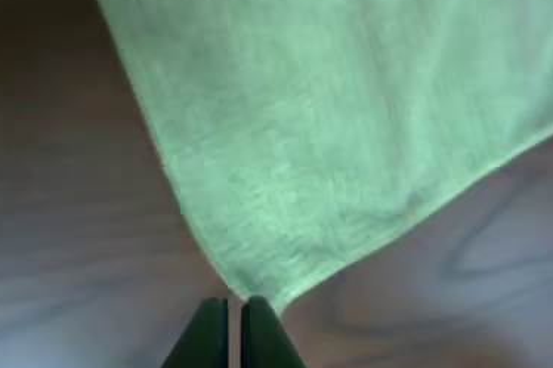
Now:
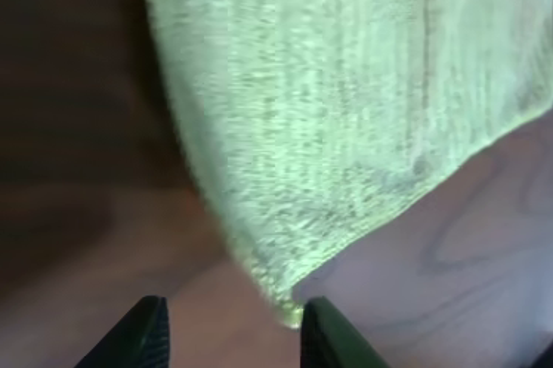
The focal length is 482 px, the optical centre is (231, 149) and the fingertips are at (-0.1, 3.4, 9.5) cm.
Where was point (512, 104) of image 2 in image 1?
[526, 125]
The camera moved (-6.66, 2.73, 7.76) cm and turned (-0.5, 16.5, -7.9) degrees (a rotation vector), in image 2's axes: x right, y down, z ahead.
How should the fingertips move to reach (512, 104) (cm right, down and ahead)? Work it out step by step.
Match in image 1: (526, 125)
Lens distortion: small
Corrected for the turn = (526, 125) rotated by (0.5, -16.5, 7.9) degrees = (361, 151)
Parallax in x = 361 - 512 = -151 px
Pixels from centre = 361 - 231 = 130 px
Depth = (focal length * move right - pixels from centre * move ahead) / parallax = (482 * (-6.66) - 130 * 7.76) / (-151) = (-3210.12 - 1008.8) / (-151) = -4218.92 / (-151) = 27.9 cm
Right of the camera: about 16.4 cm
Down from the camera: about -2.7 cm
From the fingertips = (right, down, depth) - fingertips = (16.4, -2.7, 27.9) - (-0.1, 3.4, 9.5) = (16.5, -6.1, 18.4) cm
Would closing now pinch that exact spot? no
